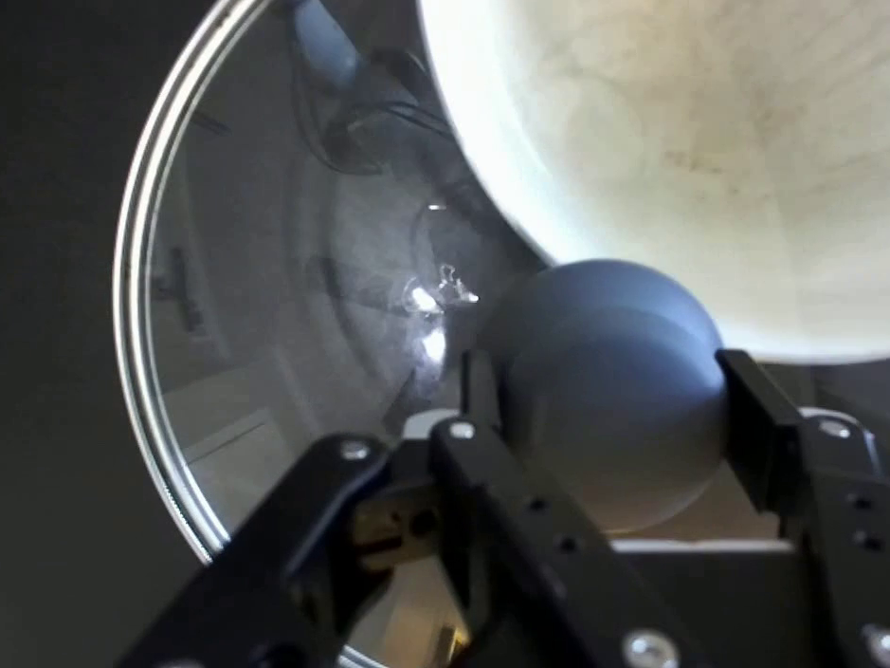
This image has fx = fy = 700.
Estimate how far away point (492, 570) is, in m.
0.10
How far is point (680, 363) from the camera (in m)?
0.15
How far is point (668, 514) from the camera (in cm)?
15.9
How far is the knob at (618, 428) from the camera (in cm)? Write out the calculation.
Physical size ≈ 6.4 cm
Opposite edges: (582, 263), (641, 529)
Size in the image = √((641 − 582)² + (529 − 263)²) = 272 px
Depth = focal length × physical size ÷ size in the image = 700 × 6.4 ÷ 272 = 16.5 cm
